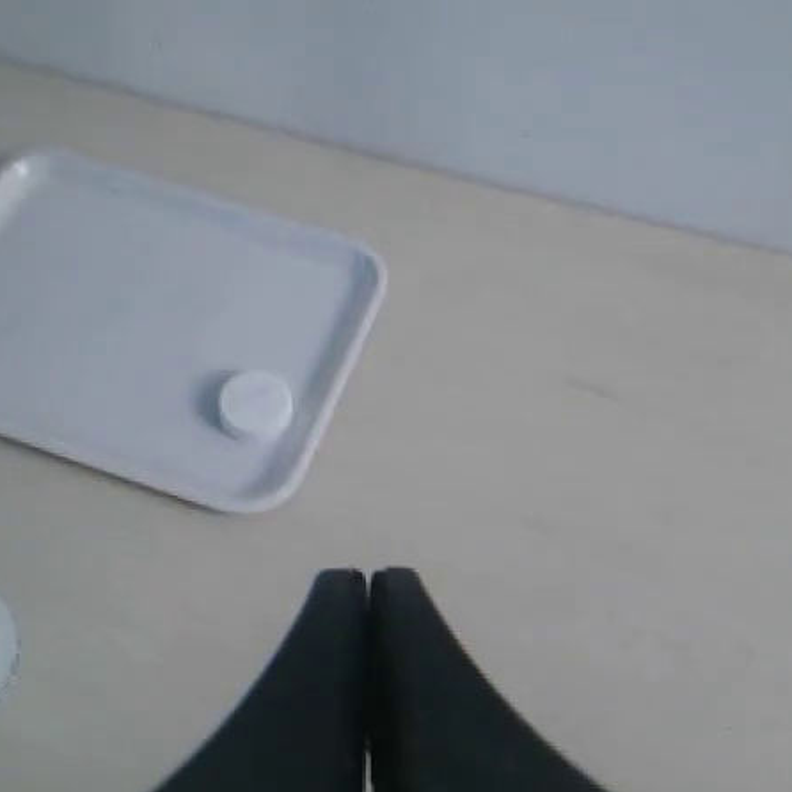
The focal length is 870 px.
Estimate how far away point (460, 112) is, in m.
0.56
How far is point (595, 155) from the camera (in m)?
0.55
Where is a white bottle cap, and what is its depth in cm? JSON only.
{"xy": [258, 407], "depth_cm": 48.4}
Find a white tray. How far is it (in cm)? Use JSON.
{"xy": [80, 318], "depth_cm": 51.7}
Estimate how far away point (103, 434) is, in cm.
47.6
